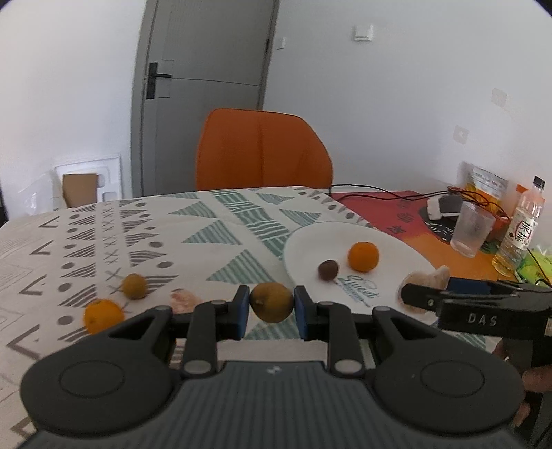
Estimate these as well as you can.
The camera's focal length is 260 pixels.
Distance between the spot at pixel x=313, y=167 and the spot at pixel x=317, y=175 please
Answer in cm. About 3.1 cm
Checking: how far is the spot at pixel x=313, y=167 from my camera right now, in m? About 0.844 m
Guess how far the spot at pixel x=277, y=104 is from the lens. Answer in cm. About 151.3 cm
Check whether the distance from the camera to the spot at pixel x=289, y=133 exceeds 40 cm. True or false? True
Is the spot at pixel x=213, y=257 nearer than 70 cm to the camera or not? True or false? True
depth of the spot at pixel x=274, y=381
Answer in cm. About 5.4 cm
